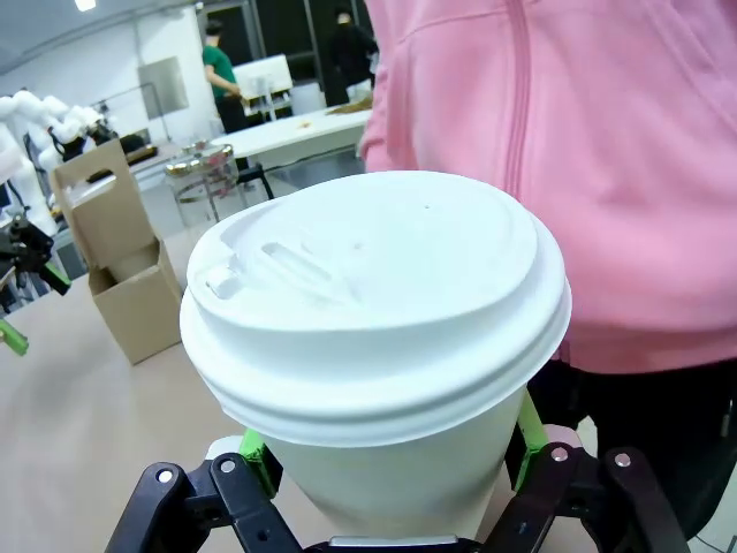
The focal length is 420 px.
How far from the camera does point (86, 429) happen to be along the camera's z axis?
0.328 m

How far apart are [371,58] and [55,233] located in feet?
11.608

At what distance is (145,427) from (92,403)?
0.314 ft

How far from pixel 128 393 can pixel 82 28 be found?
6.147 metres

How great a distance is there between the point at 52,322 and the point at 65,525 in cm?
42.0

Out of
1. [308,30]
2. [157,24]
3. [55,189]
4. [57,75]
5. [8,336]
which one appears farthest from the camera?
[308,30]

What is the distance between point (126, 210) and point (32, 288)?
2238 millimetres

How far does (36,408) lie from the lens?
360mm

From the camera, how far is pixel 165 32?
4.711 m

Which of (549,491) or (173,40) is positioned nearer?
(549,491)

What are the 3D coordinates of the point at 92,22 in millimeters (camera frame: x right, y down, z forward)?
(-3686, -3508, 3904)

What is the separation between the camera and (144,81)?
15.880 ft

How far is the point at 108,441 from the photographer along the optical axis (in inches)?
12.28

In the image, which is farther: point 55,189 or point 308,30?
point 308,30

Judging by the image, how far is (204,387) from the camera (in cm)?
36.3

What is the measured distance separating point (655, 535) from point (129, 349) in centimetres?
46.8

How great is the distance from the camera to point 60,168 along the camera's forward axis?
35.5 cm

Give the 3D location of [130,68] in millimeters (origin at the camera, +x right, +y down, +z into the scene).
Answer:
(-3331, -3032, 4650)

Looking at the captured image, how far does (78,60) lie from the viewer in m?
4.167

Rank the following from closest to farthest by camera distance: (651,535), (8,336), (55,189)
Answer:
(651,535) → (8,336) → (55,189)

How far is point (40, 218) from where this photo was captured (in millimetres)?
1533

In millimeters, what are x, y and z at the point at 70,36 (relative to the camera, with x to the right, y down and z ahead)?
(-4019, -3358, 3871)

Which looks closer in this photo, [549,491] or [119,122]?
[549,491]
